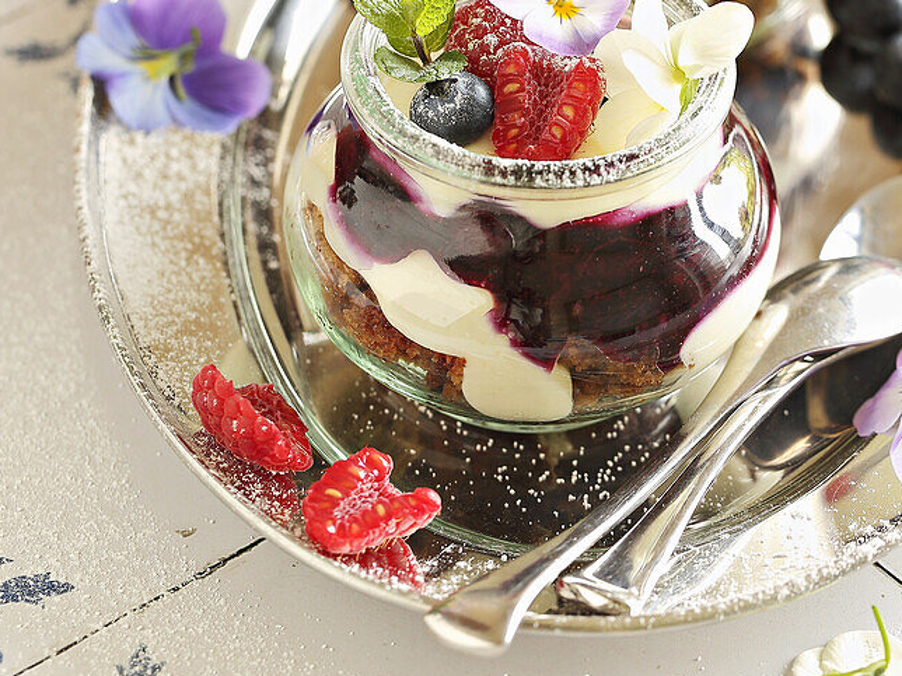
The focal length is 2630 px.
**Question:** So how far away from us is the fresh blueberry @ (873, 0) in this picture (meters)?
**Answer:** 0.508 m

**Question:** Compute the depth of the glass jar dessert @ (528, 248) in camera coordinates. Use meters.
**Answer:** 0.409 m

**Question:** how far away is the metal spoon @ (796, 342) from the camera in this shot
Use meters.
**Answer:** 0.448 m

